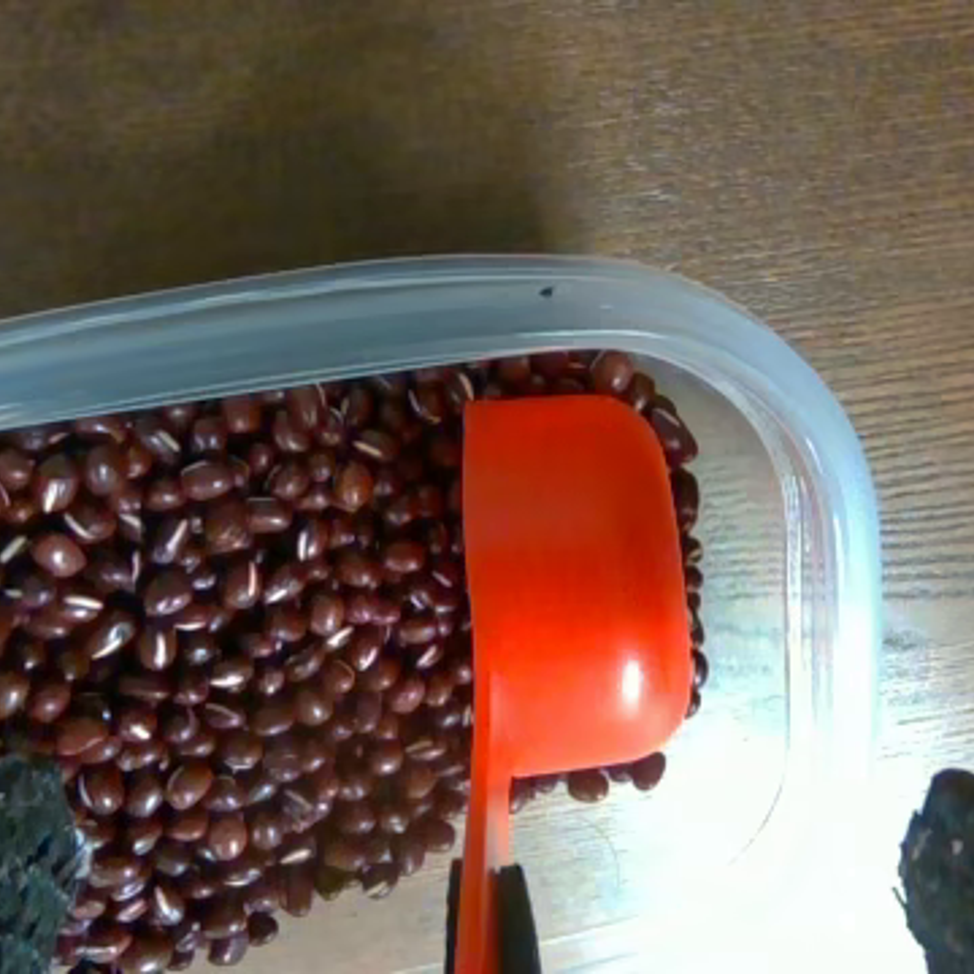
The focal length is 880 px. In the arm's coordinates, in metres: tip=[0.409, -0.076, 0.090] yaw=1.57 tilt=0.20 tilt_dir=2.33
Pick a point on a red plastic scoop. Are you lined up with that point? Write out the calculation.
Red plastic scoop: pixel (612, 639)
Going straight down, the gripper lands at: (456, 605)
Error right in the image ≈ 0.020 m
Error up in the image ≈ 0.004 m
Image right, in the arm's axes = (cos(yaw), sin(yaw)) = (cos(1.57), sin(1.57)) = (0.001, 1.000)
Image up, in the arm's axes = (-sin(yaw), cos(yaw)) = (-1.000, 0.001)
Move = error right * image right + error up * image up = 0.020 * (0.001, 1.000) + 0.004 * (-1.000, 0.001) = (-0.004, 0.020) m
New position = tip + move = (0.409, -0.076) + (-0.004, 0.020) = (0.405, -0.056) m
Length of the move = sqrt((-0.004)^2 + 0.020^2) = 0.02040 m
Lined up (within 0.02 m)? 0.02040 >= 0.02, so no
